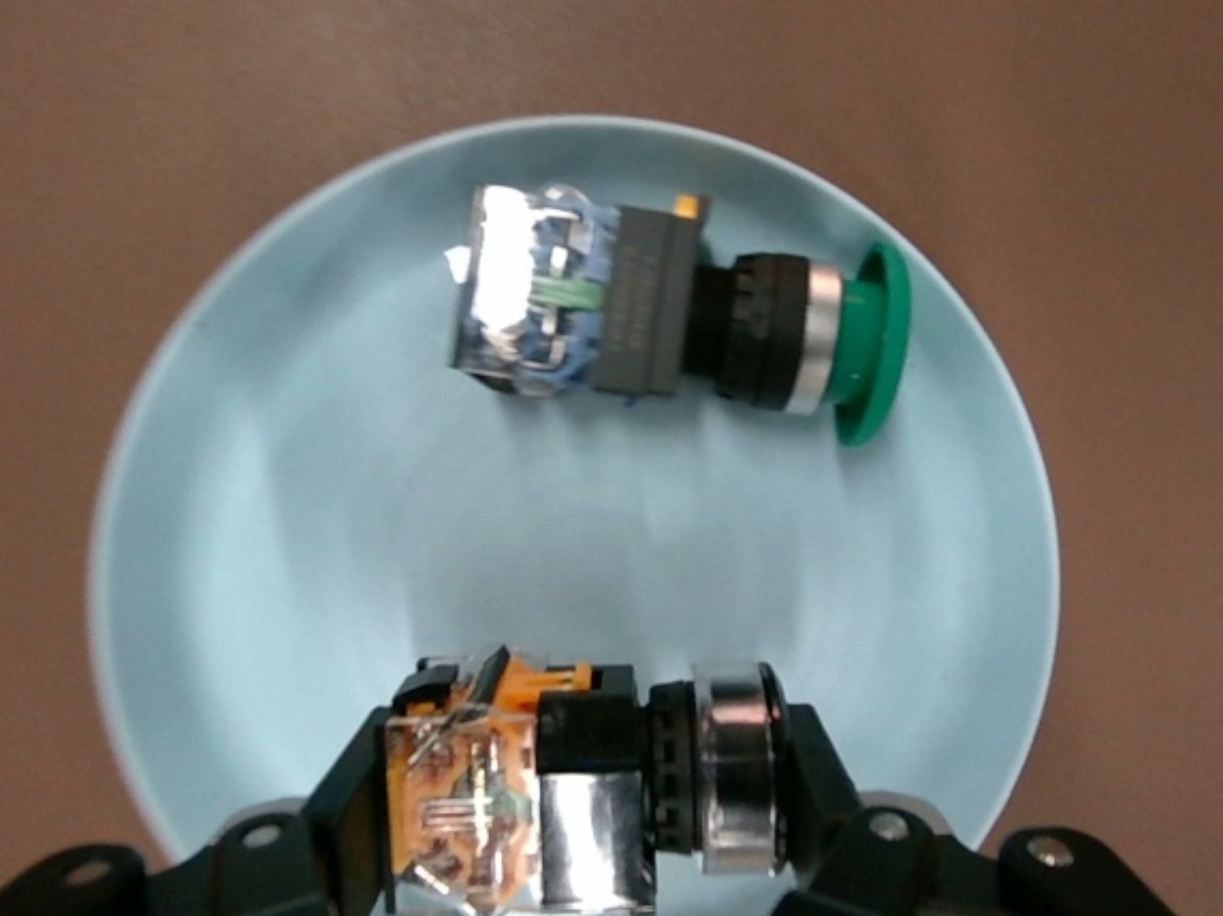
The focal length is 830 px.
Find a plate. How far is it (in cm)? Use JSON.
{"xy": [327, 511], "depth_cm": 17.1}
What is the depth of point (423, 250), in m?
0.166
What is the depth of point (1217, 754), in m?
0.187
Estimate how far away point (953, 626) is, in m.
0.176
